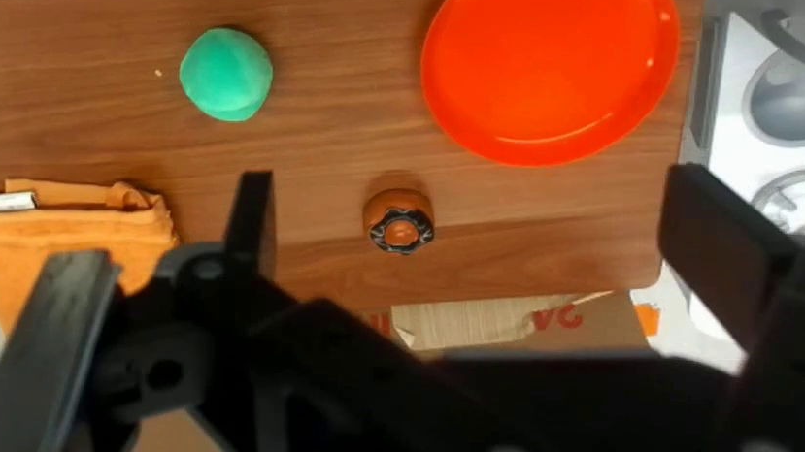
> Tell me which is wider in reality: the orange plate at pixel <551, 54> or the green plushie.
the orange plate
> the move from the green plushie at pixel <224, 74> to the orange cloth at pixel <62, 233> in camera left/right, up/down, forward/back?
left 6.3 inches, down 5.0 inches, forward 4.9 inches
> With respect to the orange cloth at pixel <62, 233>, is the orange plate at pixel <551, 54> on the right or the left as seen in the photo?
right
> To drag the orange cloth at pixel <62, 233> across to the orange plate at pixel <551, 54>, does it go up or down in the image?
up
